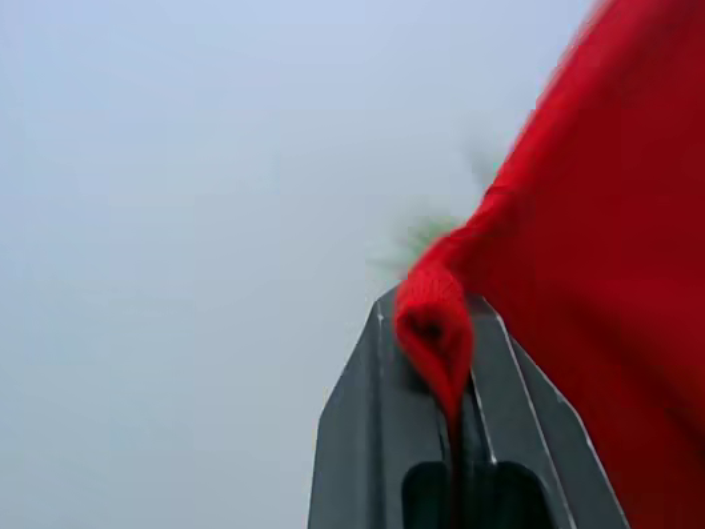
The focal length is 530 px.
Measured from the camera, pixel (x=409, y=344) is 7.1 cm away.
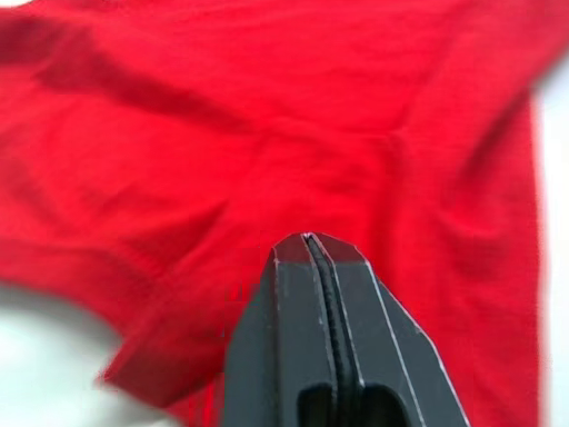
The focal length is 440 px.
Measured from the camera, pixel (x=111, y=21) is 20.2 cm away.
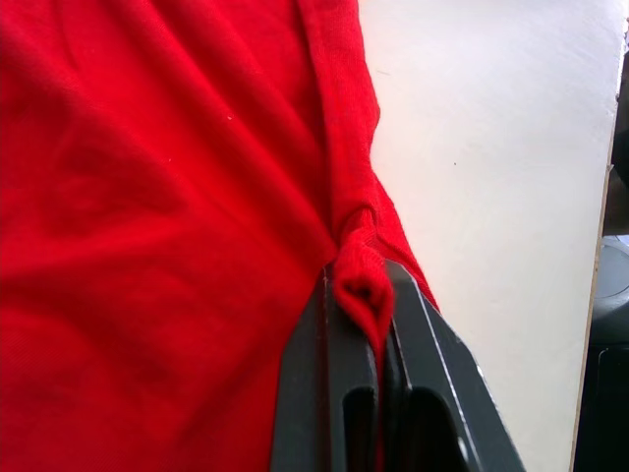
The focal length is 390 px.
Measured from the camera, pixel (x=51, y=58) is 11.9 cm away.
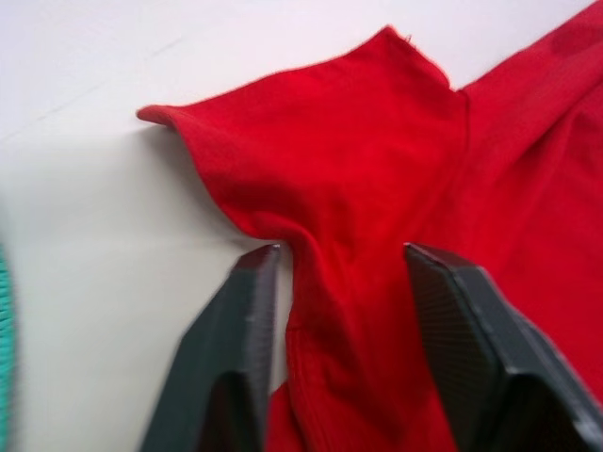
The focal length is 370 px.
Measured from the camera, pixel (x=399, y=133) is 13.4 cm away.
